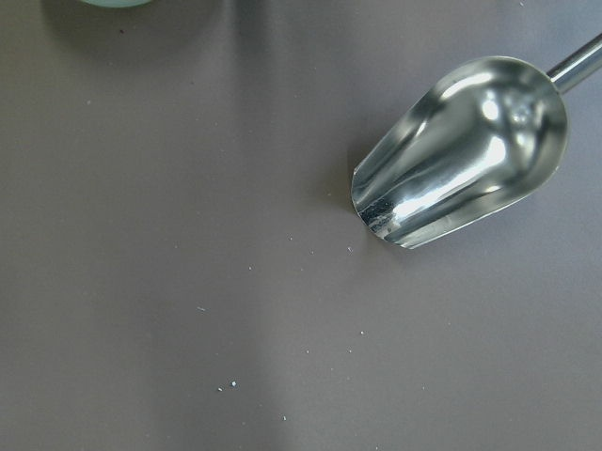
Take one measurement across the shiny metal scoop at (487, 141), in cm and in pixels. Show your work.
True size ≈ 10.0 cm
Edges: (452, 70), (517, 200)
Size in pixels = √((517 − 452)² + (200 − 70)²) = 145 px
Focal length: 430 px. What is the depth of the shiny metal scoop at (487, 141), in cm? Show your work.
Depth = focal length × true size / size in pixels = 430 × 10.0 / 145 = 29.7 cm
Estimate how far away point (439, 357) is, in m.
0.324
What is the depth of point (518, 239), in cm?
32.4
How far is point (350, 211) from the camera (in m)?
0.324
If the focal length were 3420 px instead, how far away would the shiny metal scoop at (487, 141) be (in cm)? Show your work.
Depth = focal length × true size / size in pixels = 3420 × 10.0 / 145 = 235.9 cm
